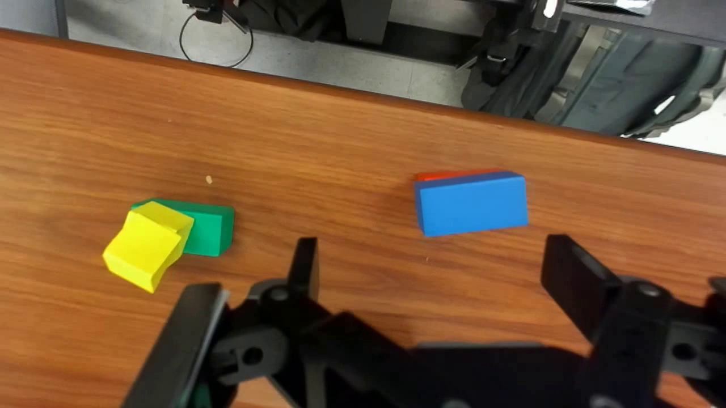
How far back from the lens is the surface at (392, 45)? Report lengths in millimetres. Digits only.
1022
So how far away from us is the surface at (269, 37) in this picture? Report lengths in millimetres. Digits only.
1025
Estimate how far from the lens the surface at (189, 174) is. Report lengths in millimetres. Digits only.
298
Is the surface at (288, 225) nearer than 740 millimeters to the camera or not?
Yes.
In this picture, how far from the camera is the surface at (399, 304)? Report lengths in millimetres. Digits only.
311
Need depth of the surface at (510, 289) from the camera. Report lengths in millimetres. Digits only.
308
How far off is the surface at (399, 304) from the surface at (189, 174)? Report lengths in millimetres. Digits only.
179
